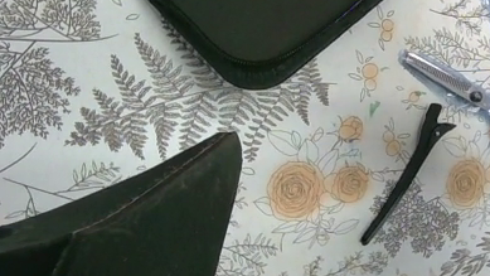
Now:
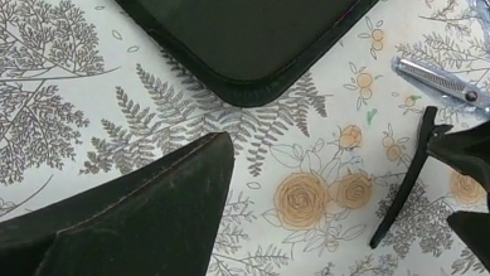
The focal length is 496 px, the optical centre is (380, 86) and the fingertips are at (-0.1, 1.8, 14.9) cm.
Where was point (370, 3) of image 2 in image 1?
out of view
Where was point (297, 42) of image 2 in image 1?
[308, 26]
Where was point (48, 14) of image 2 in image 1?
out of view
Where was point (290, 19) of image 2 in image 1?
[301, 1]
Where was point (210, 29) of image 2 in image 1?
[217, 3]
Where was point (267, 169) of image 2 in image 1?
[263, 155]
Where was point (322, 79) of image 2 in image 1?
[327, 65]
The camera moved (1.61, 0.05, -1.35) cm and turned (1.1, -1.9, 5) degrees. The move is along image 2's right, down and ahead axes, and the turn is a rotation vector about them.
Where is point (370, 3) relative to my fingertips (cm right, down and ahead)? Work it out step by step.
In image 1: out of view, so can't triangulate
Depth by eye ≈ 33.0 cm
Right of the camera = (x - centre x) · depth / focal length = (370 - 380) · 33.0 / 496 = -0.7 cm
Down from the camera = (y - centre y) · depth / focal length = (3 - 86) · 33.0 / 496 = -5.5 cm
From the fingertips = (right, down, depth) - fingertips = (-0.7, -5.5, 33.0) - (-0.1, 1.8, 14.9) = (-0.6, -7.3, 18.1) cm
Is that point where the fingertips would close? no
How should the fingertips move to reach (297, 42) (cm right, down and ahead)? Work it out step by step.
In image 1: (308, 26)
Lens distortion: small
Corrected for the turn = (308, 26) rotated by (-1.1, 1.9, -5) degrees = (320, 42)
Shift in x = 320 - 297 = 23 px
Pixels from centre = 320 - 380 = -60 px
Depth = (focal length · move right - pixels from centre · move ahead) / shift = (496 · 1.61 - (-60) · (-1.35)) / 23 = (798.56 - 81) / 23 = 717.56 / 23 = 31.2 cm
Right of the camera = (x - centre x) · depth / focal length = (297 - 380) · 31.2 / 496 = -5.2 cm
Down from the camera = (y - centre y) · depth / focal length = (42 - 86) · 31.2 / 496 = -2.8 cm
From the fingertips = (right, down, depth) - fingertips = (-5.2, -2.8, 31.2) - (-0.1, 1.8, 14.9) = (-5.1, -4.6, 16.3) cm
Is that point where the fingertips would close? no
